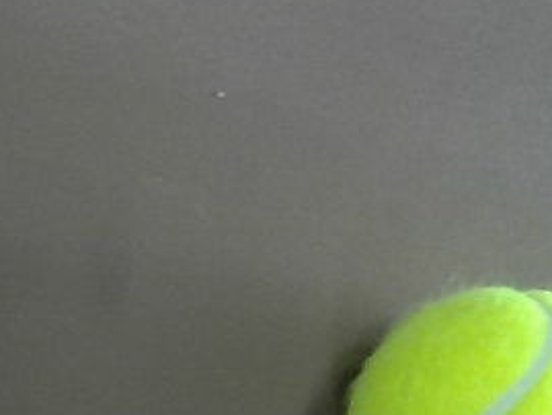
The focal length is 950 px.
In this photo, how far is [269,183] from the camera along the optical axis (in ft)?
0.705

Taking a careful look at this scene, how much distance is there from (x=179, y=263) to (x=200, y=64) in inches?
1.74

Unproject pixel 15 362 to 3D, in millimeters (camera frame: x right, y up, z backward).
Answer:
(-55, -33, -205)

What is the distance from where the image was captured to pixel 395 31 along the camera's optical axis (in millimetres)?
219

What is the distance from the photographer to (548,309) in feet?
0.631

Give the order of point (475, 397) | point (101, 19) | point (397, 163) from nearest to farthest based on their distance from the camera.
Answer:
1. point (475, 397)
2. point (101, 19)
3. point (397, 163)

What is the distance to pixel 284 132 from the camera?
0.214m

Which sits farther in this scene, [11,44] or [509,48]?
[509,48]

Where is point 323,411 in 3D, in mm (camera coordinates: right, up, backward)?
(11, -47, -224)

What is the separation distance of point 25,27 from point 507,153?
0.380ft

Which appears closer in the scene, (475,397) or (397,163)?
(475,397)

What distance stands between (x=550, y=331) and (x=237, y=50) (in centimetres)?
8.8

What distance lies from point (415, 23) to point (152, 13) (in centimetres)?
6.2

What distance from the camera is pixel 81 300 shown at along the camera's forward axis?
0.207 meters

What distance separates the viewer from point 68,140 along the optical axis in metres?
0.202

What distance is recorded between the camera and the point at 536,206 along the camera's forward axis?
232 mm

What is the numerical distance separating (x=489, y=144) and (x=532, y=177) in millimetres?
14

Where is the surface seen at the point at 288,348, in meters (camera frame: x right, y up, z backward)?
(0.003, -0.032, -0.220)

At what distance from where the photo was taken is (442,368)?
0.605 ft

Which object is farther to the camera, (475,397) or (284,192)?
(284,192)

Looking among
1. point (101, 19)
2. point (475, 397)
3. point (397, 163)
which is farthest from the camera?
point (397, 163)

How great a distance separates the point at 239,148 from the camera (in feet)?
0.696

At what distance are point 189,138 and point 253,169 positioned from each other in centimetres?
1.6
